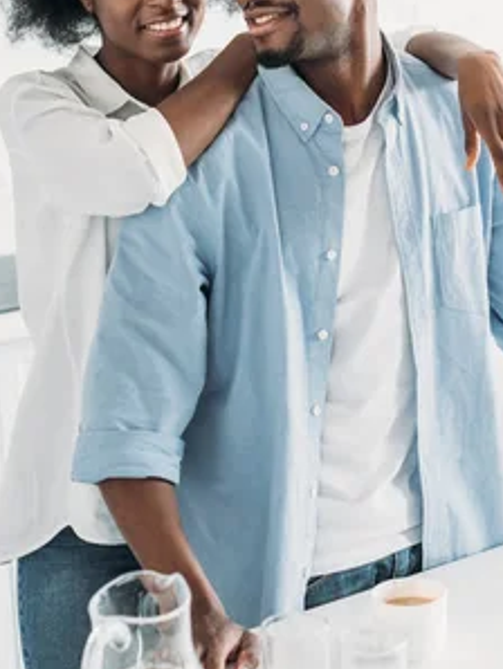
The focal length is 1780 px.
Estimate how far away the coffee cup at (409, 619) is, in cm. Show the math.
Edge pixels: (411, 577), (411, 664)
Physical size: about 7.3 cm
Size in the image = 664 - 577 = 87 px
Distance = focal length * physical size / size in the image = 1780 * 7.3 / 87 = 149.4 cm
